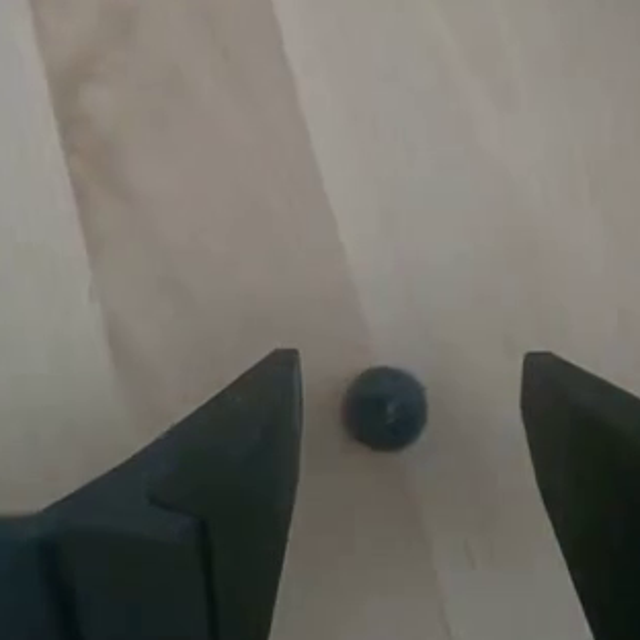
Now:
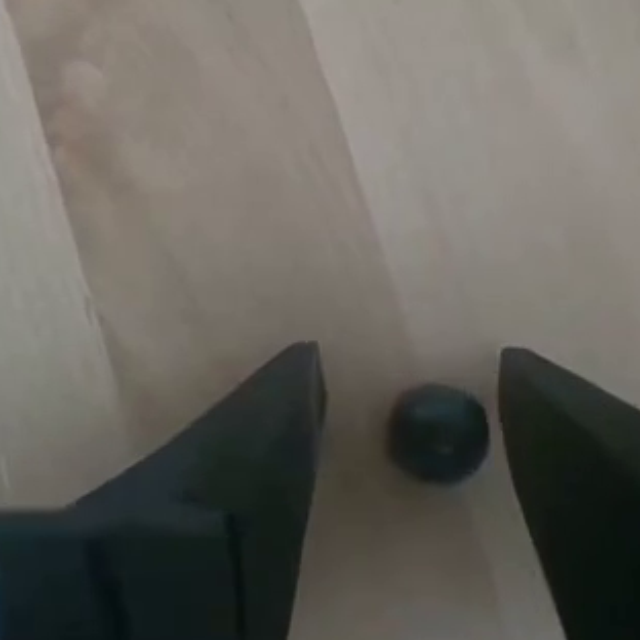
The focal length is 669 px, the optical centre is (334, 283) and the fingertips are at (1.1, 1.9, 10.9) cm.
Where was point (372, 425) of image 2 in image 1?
[331, 402]
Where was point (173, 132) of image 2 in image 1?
[171, 149]
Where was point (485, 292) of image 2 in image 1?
[430, 295]
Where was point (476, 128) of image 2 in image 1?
[429, 161]
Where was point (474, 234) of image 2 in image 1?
[424, 248]
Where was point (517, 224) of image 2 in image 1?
[459, 241]
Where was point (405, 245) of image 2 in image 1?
[366, 255]
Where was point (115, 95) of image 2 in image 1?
[124, 115]
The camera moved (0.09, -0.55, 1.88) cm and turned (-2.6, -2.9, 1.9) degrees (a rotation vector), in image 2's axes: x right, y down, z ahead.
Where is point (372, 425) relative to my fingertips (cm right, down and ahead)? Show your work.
Match in image 1: (331, 402)
Lens distortion: small
Corrected for the turn = (331, 402) rotated by (2.6, 2.9, -1.9) degrees = (368, 371)
Shift in y = 371 - 425 = -54 px
Pixels from centre = 371 - 283 = 88 px
Depth = (focal length · move down - pixels from centre · move ahead) / shift = (669 · (-0.55) - 88 · 1.88) / (-54) = (-367.95 - 165.44) / (-54) = -533.39 / (-54) = 9.9 cm
Right of the camera = (x - centre x) · depth / focal length = (372 - 334) · 9.9 / 669 = 0.6 cm
Down from the camera = (y - centre y) · depth / focal length = (425 - 283) · 9.9 / 669 = 2.1 cm
From the fingertips = (right, down, depth) - fingertips = (0.6, 2.1, 9.9) - (1.1, 1.9, 10.9) = (-0.5, 0.2, -1.0) cm
Would the fingertips close on that exact spot? yes
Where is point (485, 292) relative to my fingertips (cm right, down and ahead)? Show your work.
Match in image 1: (430, 295)
Lens distortion: small
Corrected for the turn = (430, 295) rotated by (2.6, 2.9, -1.9) degrees = (465, 261)
Shift in y = 261 - 292 = -31 px
Pixels from centre = 261 - 283 = -22 px
Depth = (focal length · move down - pixels from centre · move ahead) / shift = (669 · (-0.55) - (-22) · 1.88) / (-31) = (-367.95 - (-41.36)) / (-31) = -326.59 / (-31) = 10.5 cm
Right of the camera = (x - centre x) · depth / focal length = (485 - 334) · 10.5 / 669 = 2.4 cm
Down from the camera = (y - centre y) · depth / focal length = (292 - 283) · 10.5 / 669 = 0.1 cm
From the fingertips = (right, down, depth) - fingertips = (2.4, 0.1, 10.5) - (1.1, 1.9, 10.9) = (1.3, -1.8, -0.4) cm
Would the fingertips close on that exact spot? maybe
